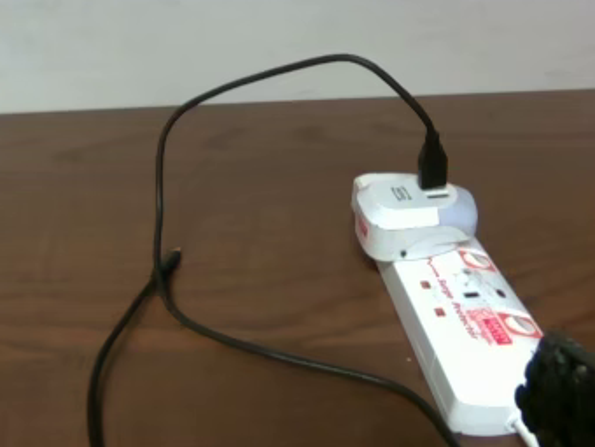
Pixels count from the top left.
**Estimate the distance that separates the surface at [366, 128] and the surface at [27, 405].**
Looks like 40.3 cm.

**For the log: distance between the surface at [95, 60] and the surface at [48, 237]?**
Estimated: 24.2 cm.

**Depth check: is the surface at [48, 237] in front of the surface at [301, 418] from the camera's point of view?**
No

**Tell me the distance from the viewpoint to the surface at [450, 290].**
About 33.9 cm from the camera.

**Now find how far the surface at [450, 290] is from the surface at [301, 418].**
roughly 11.3 cm

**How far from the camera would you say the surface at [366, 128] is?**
57.5 cm or so.

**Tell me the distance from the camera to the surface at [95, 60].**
Around 56.6 cm.

